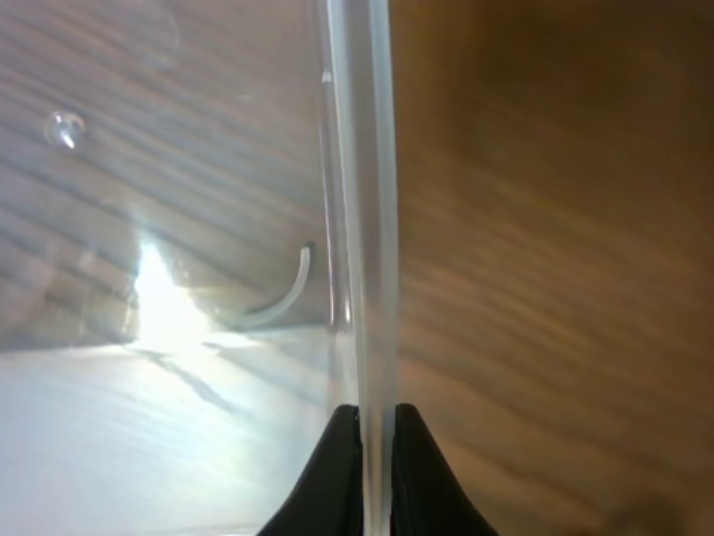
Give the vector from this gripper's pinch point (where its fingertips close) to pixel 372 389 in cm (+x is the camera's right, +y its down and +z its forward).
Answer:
(0.4, 1.3, 9.5)

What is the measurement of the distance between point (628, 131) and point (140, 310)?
0.19 m

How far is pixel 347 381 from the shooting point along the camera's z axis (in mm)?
189

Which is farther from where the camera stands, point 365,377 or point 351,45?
point 365,377

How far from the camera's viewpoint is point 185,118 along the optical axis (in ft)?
0.53

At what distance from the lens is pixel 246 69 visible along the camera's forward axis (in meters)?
0.16

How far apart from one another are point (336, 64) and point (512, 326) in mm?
114

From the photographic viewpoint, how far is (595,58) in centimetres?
15.6

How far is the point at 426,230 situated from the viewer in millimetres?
173

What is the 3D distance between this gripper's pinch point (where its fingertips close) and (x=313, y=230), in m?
0.09

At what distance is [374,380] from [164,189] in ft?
0.34

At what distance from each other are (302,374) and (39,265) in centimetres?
10.4

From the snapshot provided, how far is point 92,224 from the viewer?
0.565 ft

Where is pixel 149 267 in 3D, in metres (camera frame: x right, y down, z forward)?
(-0.075, 0.000, 0.177)

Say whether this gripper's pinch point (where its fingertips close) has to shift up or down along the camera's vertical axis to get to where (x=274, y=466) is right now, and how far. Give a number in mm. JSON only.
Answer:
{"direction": "down", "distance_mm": 48}

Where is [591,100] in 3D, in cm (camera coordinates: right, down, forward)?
(7.9, -5.6, 16.0)

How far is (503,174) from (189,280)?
0.390 ft

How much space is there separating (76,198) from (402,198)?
0.374ft

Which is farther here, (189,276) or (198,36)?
(189,276)

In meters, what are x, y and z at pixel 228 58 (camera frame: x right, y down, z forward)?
(-0.042, -0.068, 0.156)

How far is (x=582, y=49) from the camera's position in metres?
0.15

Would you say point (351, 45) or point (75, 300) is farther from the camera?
point (75, 300)

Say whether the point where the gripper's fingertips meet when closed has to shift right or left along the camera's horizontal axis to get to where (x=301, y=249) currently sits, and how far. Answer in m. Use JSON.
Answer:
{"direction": "left", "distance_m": 0.022}

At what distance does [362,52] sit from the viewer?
0.514 feet

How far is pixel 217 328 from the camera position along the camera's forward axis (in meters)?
0.18
